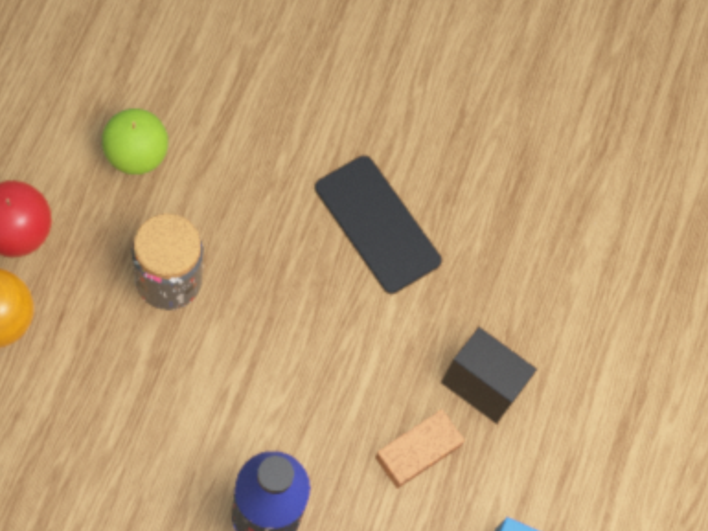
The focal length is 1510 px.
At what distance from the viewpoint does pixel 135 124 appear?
1471 millimetres

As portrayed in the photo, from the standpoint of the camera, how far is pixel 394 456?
1.414 m

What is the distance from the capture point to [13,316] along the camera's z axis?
1.388 metres

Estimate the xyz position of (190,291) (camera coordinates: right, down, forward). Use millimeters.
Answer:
(-157, 25, 1438)

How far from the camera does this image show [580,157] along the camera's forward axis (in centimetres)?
157.7

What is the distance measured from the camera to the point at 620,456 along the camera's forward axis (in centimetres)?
146.3

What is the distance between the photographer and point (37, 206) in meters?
1.430

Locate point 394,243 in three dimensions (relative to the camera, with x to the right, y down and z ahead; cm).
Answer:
(4.0, -2.2, 151.1)

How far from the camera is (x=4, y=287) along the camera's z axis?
4.556 ft

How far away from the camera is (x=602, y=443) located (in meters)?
1.465
